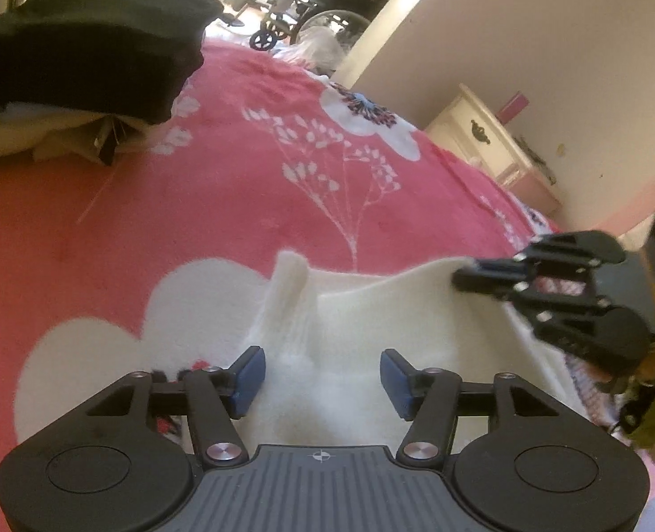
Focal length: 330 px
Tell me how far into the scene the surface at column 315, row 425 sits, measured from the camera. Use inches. around 6.1 in
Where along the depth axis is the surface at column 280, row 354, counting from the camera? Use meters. around 0.174 m
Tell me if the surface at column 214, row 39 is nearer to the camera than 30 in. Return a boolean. true
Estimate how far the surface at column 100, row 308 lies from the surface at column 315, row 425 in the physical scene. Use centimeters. around 13.3 cm
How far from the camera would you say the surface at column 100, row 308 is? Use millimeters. around 153 mm
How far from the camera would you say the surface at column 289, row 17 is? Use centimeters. around 153.0 cm
